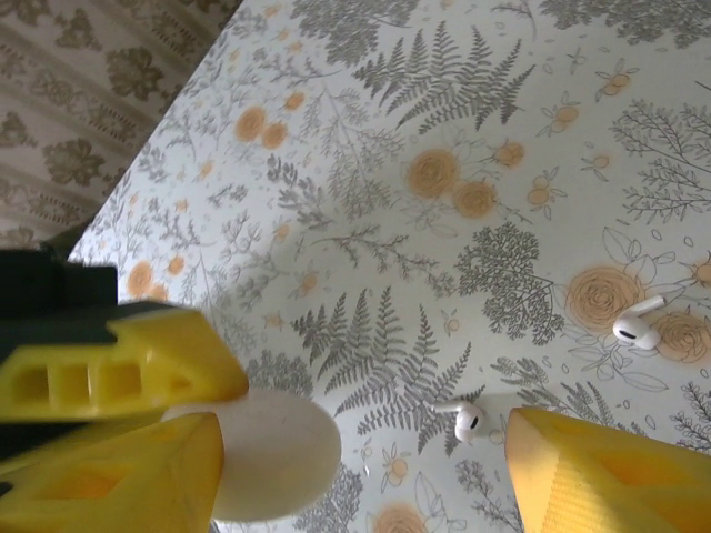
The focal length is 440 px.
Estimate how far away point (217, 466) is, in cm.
9.2
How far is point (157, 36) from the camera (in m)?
0.547
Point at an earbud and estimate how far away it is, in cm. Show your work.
Location: (470, 416)
Edge pixels: (450, 402), (477, 433)
Size in pixels = sqrt((477 - 450)**2 + (433 - 402)**2) = 41 px
True size ~ 2.4 cm
Depth = focal length * true size / size in pixels = 440 * 2.4 / 41 = 25.8 cm
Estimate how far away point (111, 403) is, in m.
0.113
